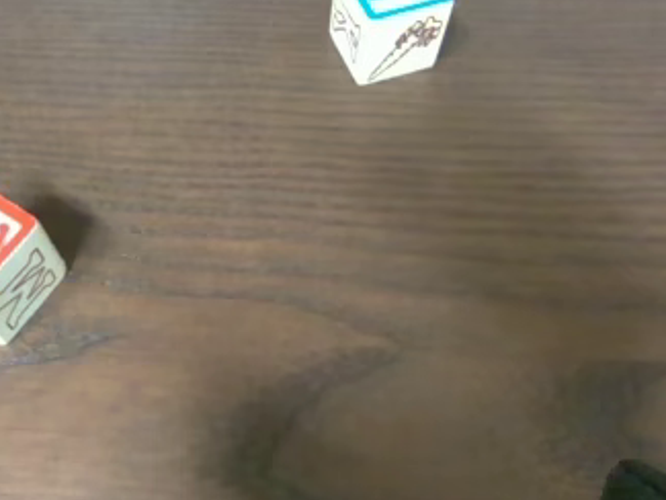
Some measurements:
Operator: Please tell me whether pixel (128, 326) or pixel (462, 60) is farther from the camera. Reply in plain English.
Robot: Between pixel (128, 326) and pixel (462, 60), the greater distance from the camera belongs to pixel (462, 60).
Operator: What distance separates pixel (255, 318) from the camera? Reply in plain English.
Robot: The z-distance from the camera to pixel (255, 318) is 193mm.
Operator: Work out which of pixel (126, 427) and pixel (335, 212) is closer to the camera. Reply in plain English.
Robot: Of pixel (126, 427) and pixel (335, 212), the one in front from the camera's view is pixel (126, 427).
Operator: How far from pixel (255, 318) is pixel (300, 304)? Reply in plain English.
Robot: Taking depth into account, pixel (300, 304) and pixel (255, 318) are 14mm apart.
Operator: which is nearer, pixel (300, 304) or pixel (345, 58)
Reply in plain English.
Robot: Of pixel (300, 304) and pixel (345, 58), the lower depth value goes to pixel (300, 304).
